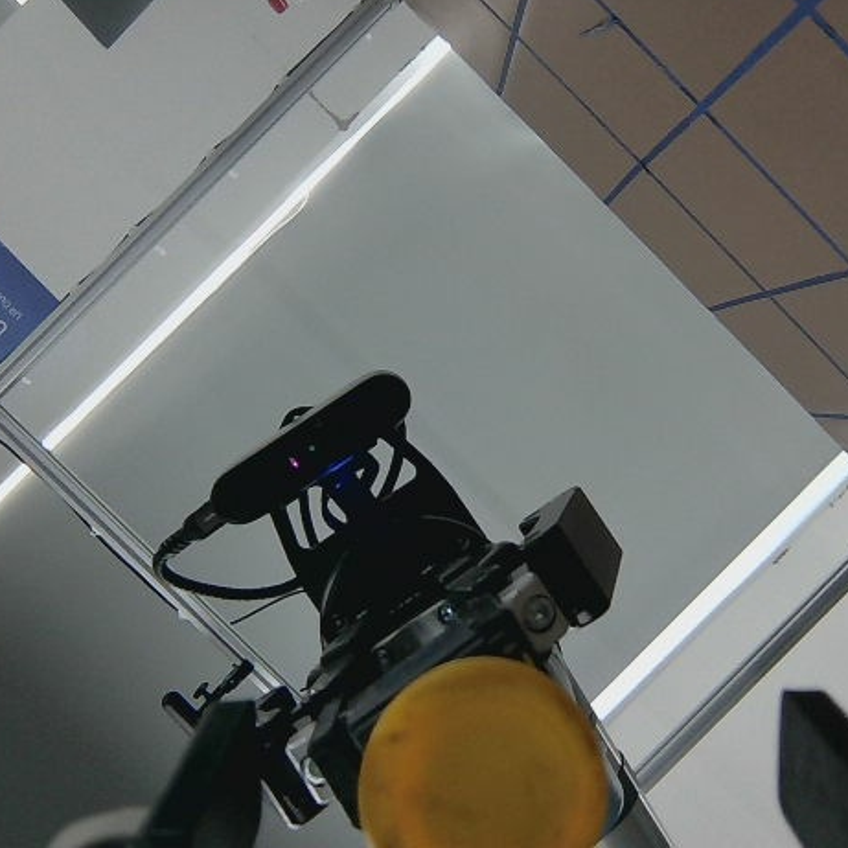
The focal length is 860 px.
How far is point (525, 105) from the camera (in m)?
1.29
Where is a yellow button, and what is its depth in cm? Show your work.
Location: (481, 756)
Opposite edges: (365, 752), (598, 752)
Apparent span = 598 - 365 = 233 px
True span ≈ 3.6 cm
Distance = focal length * true span / apparent span = 860 * 3.6 / 233 = 13.3 cm
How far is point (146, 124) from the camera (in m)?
2.64
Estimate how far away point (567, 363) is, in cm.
265.4
